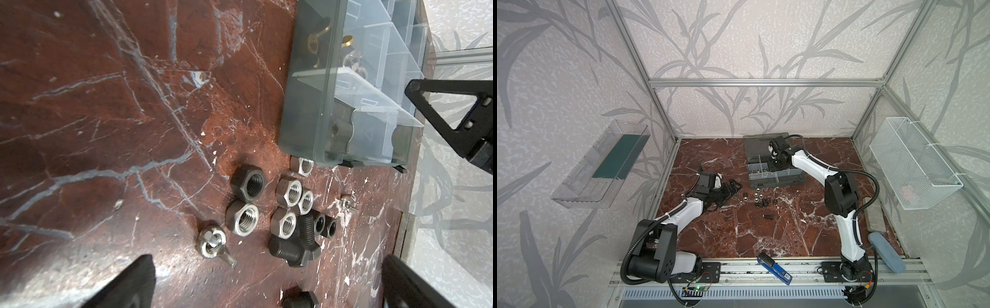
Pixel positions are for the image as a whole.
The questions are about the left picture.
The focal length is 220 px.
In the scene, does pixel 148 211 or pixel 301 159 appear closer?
pixel 148 211

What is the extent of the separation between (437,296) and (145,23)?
0.162 metres

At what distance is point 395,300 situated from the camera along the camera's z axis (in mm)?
81

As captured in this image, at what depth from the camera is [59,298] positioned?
0.389ft

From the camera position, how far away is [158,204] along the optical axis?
5.54 inches

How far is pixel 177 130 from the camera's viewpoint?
0.460 ft

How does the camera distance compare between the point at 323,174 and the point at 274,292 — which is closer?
the point at 274,292

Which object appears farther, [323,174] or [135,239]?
[323,174]

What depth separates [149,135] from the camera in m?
0.131

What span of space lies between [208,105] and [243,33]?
57 millimetres

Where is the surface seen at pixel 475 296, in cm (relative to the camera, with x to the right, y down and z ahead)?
(61.2, 35.5, 55.2)

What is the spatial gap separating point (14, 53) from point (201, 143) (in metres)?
0.088

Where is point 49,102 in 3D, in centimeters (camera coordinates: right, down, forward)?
(-8.2, -2.1, 10.3)

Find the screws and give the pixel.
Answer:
[289,250]

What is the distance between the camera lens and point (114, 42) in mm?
113

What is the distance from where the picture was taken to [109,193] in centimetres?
12.3

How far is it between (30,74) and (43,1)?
2.8 cm

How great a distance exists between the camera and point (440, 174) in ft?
2.046
